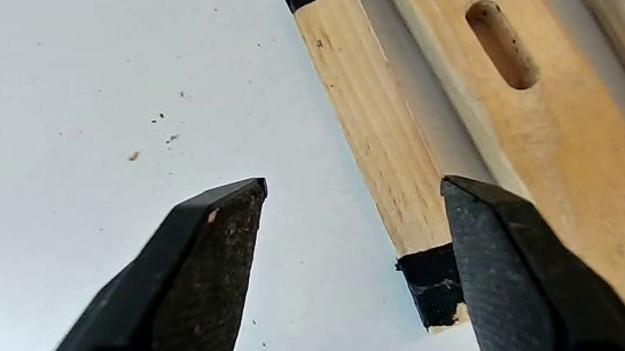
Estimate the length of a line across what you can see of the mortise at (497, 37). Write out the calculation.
True size ≈ 3.8 cm
Edges: (476, 4), (530, 87)
Size in pixels = √((530 − 476)² + (87 − 4)²) = 99 px
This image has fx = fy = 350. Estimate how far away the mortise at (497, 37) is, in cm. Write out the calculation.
Depth = focal length × true size ÷ size in pixels = 350 × 3.8 ÷ 99 = 13.4 cm
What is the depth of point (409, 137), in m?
0.13
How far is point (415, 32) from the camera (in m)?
0.14
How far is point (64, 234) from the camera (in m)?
0.16
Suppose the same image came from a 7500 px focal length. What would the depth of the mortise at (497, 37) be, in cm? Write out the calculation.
Depth = focal length × true size ÷ size in pixels = 7500 × 3.8 ÷ 99 = 287.9 cm
